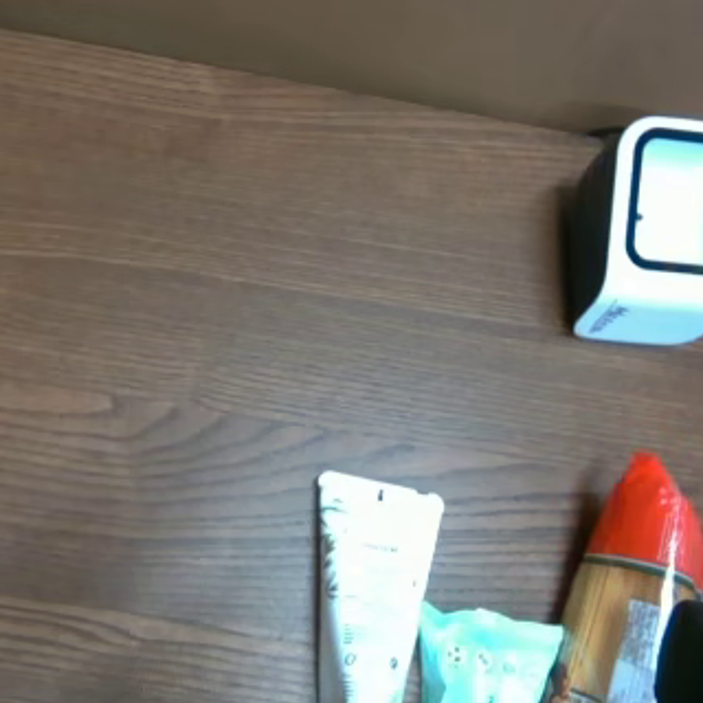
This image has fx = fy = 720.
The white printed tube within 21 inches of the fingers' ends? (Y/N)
Y

